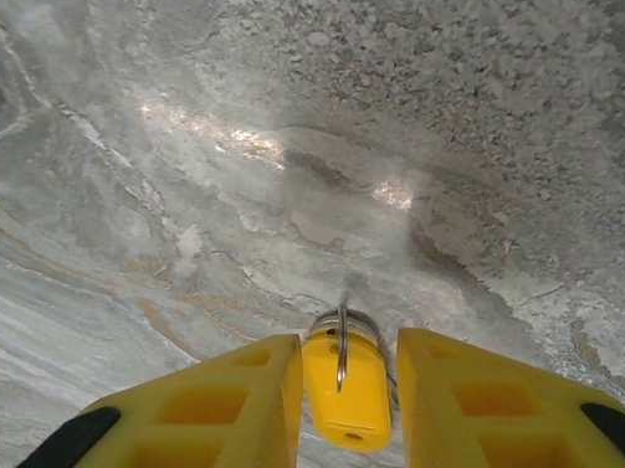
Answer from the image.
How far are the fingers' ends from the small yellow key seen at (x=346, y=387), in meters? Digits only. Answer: 0.034
